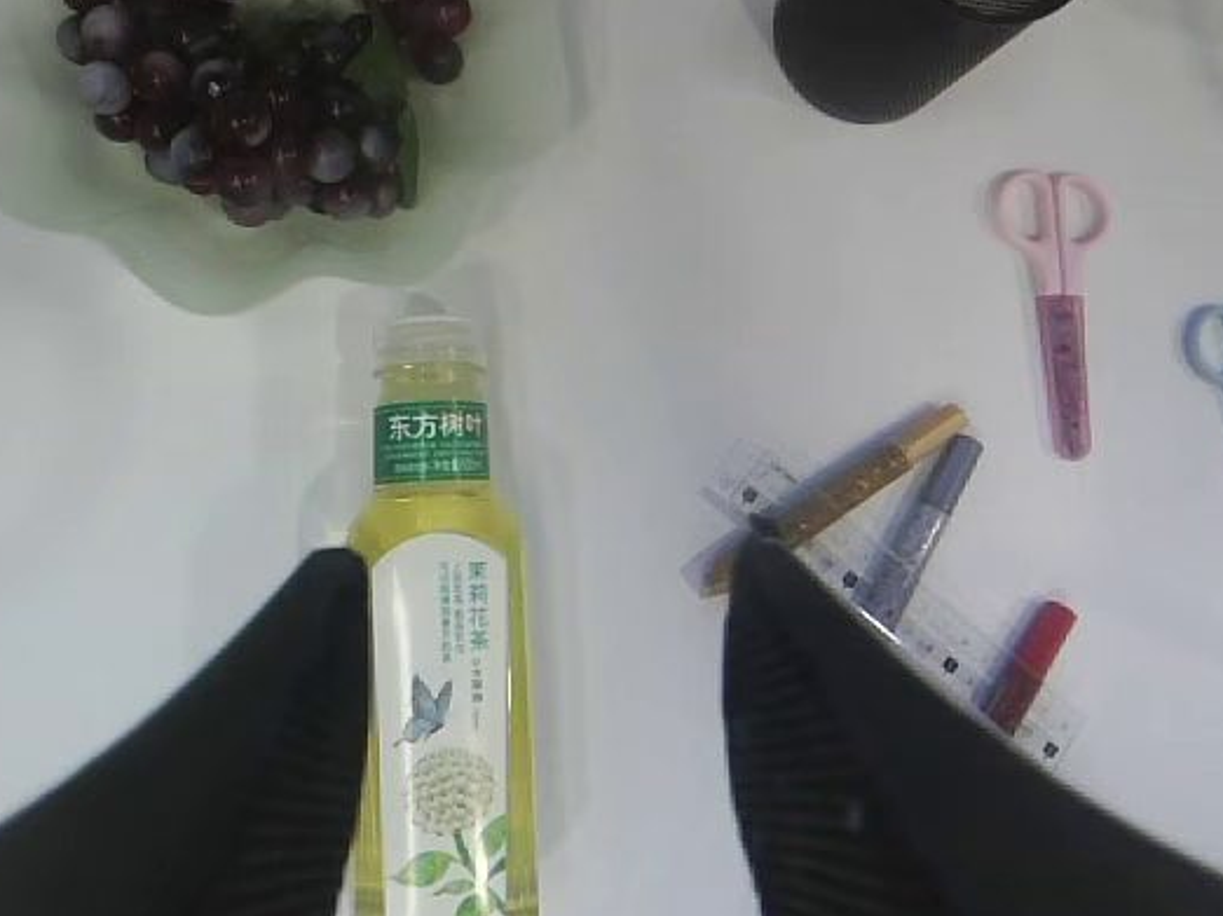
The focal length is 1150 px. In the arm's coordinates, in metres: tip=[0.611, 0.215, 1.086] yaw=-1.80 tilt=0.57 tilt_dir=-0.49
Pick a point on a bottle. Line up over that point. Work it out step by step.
Bottle: at (446, 837)
Where the gripper would land: (404, 564)
Error right in the image ≈ 0.015 m
Error up in the image ≈ -0.082 m
Image right, in the arm's axes = (cos(yaw), sin(yaw)) = (cos(-1.80), sin(-1.80)) = (-0.227, -0.974)
Image up, in the arm's axes = (-sin(yaw), cos(yaw)) = (0.974, -0.227)
Move = error right × image right + error up × image up = 0.015 × (-0.227, -0.974) + (-0.082) × (0.974, -0.227) = (-0.083, 0.004) m
Target = tip + move = (0.611, 0.215) + (-0.083, 0.004) = (0.528, 0.219) m
Length of the move = √((-0.083)² + 0.004²) = 0.083 m
Already lined up (within 0.02 m)? 0.083 ≥ 0.02, so no
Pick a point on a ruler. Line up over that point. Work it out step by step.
Ruler: at (952, 654)
Where the gripper would land: (404, 564)
Error right in the image ≈ 0.214 m
Error up in the image ≈ -0.033 m
Image right, in the arm's axes = (cos(yaw), sin(yaw)) = (cos(-1.80), sin(-1.80)) = (-0.227, -0.974)
Image up, in the arm's axes = (-sin(yaw), cos(yaw)) = (0.974, -0.227)
Move = error right × image right + error up × image up = 0.214 × (-0.227, -0.974) + (-0.033) × (0.974, -0.227) = (-0.081, -0.201) m
Target = tip + move = (0.611, 0.215) + (-0.081, -0.201) = (0.530, 0.014) m
Length of the move = √((-0.081)² + (-0.201)²) = 0.217 m
Already lined up (within 0.02 m)? 0.217 ≥ 0.02, so no
